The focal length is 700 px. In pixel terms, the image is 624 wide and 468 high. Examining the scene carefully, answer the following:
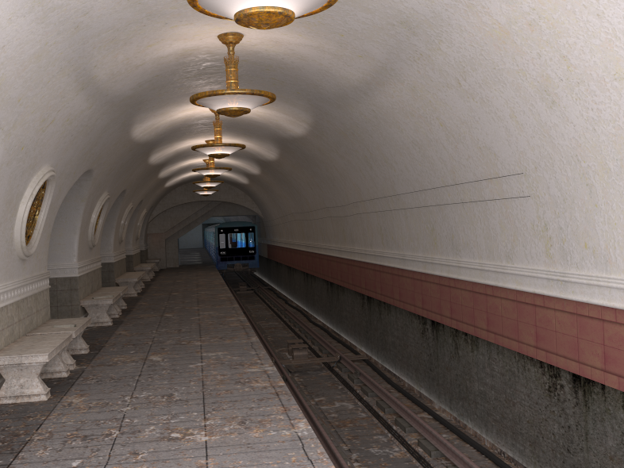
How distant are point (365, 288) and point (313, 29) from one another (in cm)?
750

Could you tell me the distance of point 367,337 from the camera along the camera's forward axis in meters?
14.8

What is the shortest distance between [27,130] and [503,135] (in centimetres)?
484

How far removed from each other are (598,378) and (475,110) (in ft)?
9.21

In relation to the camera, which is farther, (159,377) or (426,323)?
(426,323)

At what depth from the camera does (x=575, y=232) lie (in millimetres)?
6286

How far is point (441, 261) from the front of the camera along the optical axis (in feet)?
32.2

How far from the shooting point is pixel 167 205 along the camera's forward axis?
31656mm

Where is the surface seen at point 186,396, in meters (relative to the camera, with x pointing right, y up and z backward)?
(-1.33, -1.71, -7.44)

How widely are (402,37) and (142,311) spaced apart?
10.5 metres

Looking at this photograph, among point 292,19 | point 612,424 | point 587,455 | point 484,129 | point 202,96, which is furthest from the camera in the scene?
point 202,96

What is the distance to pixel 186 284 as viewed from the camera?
902 inches

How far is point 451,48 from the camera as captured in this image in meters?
6.50

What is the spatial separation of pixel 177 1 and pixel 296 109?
5.35 meters

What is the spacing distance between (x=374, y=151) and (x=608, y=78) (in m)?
6.11

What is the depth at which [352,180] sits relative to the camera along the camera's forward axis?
44.1ft

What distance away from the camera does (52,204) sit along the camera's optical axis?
10.2m

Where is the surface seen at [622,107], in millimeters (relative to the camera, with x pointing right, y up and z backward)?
(2216, 906, -5068)

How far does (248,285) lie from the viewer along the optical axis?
34.6 m

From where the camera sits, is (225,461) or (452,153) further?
(452,153)

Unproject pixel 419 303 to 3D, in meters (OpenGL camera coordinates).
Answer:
(1.65, -1.07, -10.89)

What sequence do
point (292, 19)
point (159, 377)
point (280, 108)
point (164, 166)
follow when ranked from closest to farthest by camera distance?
1. point (292, 19)
2. point (159, 377)
3. point (280, 108)
4. point (164, 166)

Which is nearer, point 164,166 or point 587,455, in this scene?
point 587,455
